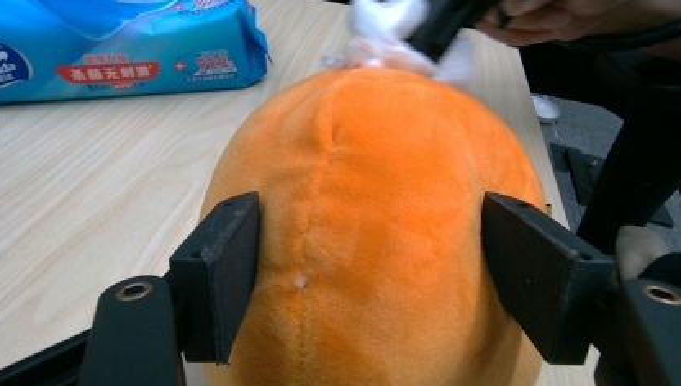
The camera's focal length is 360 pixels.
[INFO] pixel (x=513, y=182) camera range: 9.6 centimeters.
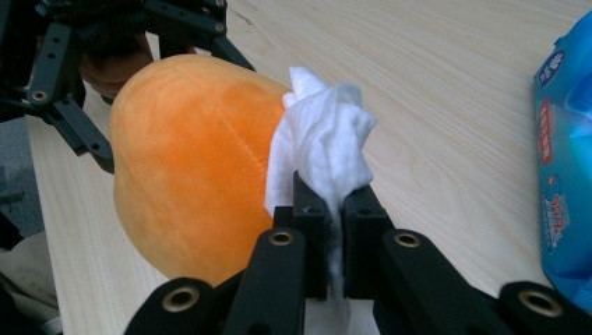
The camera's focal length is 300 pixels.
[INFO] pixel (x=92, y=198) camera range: 23.4 centimeters.
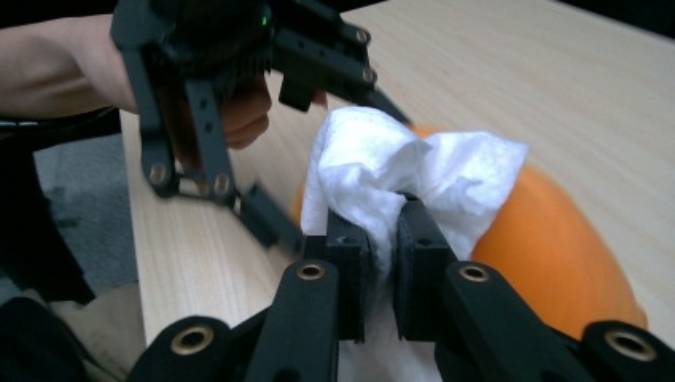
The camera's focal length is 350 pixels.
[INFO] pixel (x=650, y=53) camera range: 38.8 centimeters.
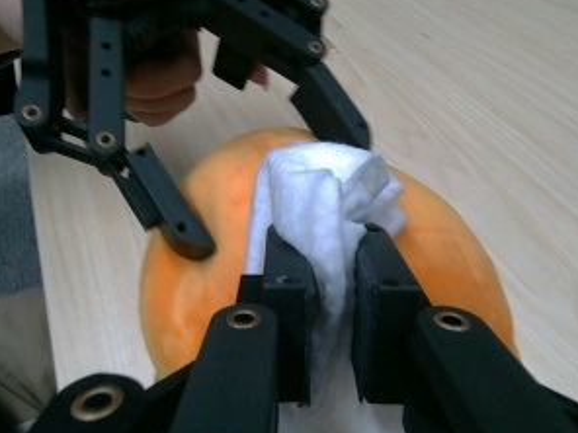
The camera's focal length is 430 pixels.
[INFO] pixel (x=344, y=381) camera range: 8.5 centimeters.
